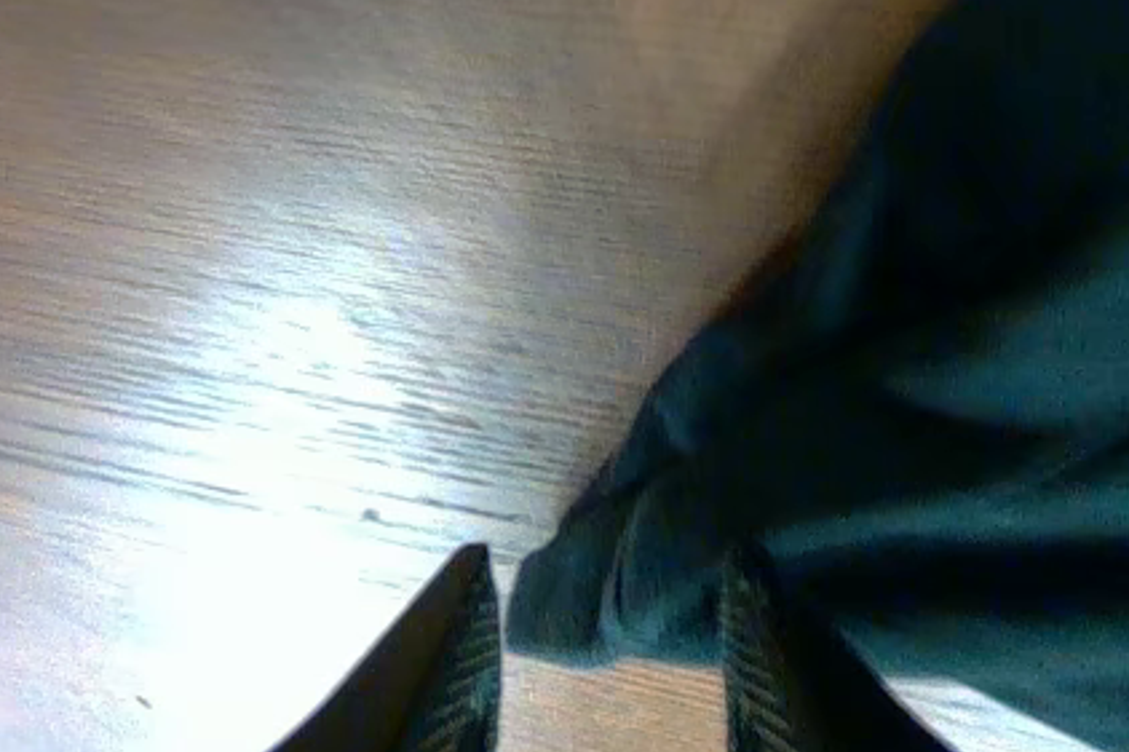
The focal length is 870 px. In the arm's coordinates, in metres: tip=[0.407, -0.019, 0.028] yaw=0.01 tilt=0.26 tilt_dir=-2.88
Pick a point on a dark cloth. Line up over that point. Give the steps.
Dark cloth: pixel (1076, 416)
Spot straight below the gripper: (661, 433)
Error right in the picture ~ 0.048 m
Error up in the picture ~ 0.015 m
Picture right, in the arm's axes = (cos(yaw), sin(yaw)) = (cos(0.01), sin(0.01)) = (1.000, 0.010)
Picture up, in the arm's axes = (-sin(yaw), cos(yaw)) = (-0.010, 1.000)
Move = error right * picture right + error up * picture up = 0.048 * (1.000, 0.010) + 0.015 * (-0.010, 1.000) = (0.048, 0.015) m
Goal = tip + move = (0.407, -0.019) + (0.048, 0.015) = (0.455, -0.004) m
Distance to move = sqrt(0.048**2 + 0.015**2) = 0.050 m
Already lined up (within 0.02 m)? 0.050 >= 0.02, so no
